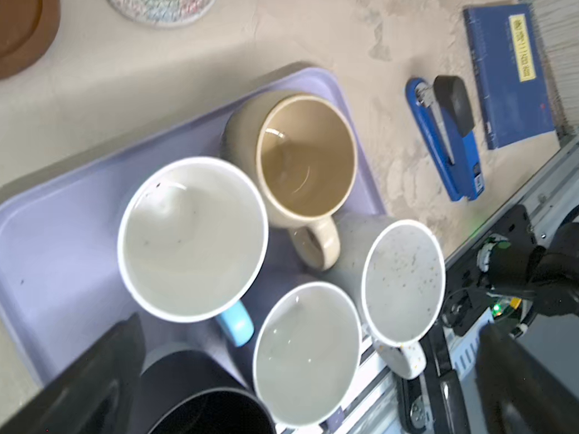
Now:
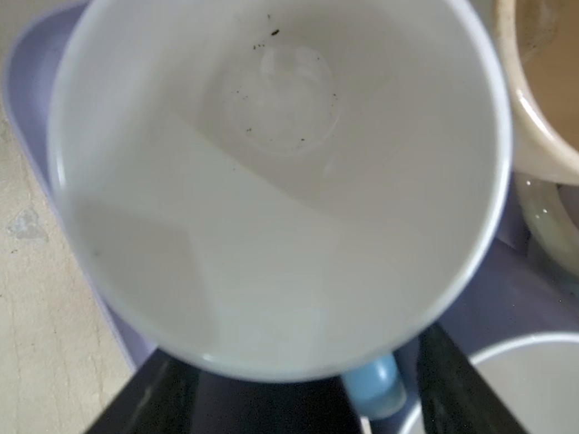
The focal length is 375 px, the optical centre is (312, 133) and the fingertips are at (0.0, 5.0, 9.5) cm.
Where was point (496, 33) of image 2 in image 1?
[258, 182]
